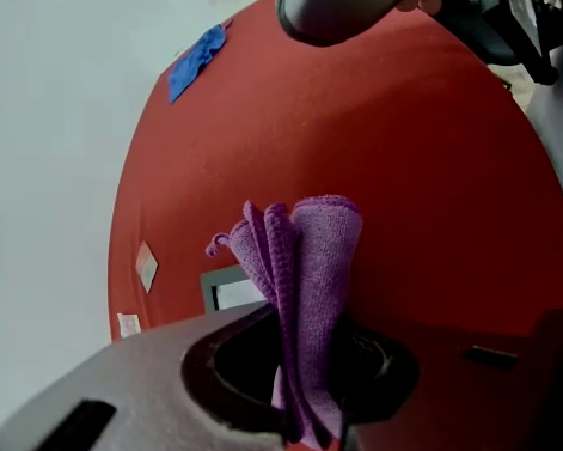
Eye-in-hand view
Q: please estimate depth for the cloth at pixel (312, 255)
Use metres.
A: Approx. 0.079 m.
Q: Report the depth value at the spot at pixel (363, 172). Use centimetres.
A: Approx. 13.2 cm.
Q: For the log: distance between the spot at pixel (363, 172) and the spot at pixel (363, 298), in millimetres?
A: Approx. 96 mm.
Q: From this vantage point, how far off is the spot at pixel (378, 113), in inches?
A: Approx. 5.2 in.
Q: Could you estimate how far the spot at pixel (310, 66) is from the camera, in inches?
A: Approx. 7.1 in.
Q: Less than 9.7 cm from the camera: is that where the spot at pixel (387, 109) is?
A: Nope.
